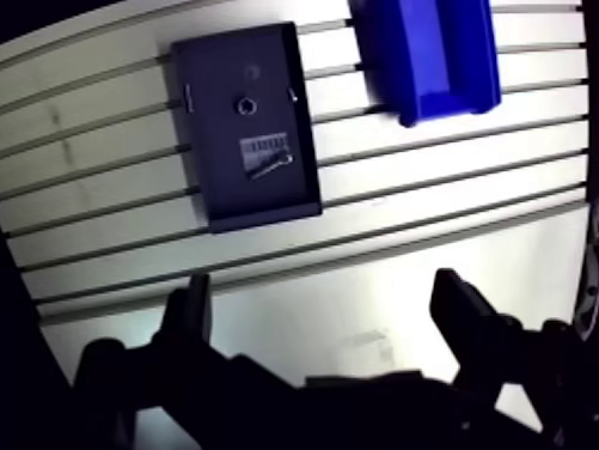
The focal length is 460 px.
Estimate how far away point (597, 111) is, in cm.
131.8
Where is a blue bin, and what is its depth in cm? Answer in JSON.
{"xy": [433, 61], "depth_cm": 46.1}
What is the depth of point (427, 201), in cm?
52.8
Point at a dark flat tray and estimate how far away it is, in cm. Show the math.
Position in the image: (215, 131)
Opposite edges: (228, 31), (260, 225)
Apparent span = sqrt((260 - 228)^2 + (225 - 31)^2) = 197 px
Physical span: about 21.0 cm
Distance = focal length * physical span / apparent span = 460 * 21.0 / 197 = 49.0 cm
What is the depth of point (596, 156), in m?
1.392
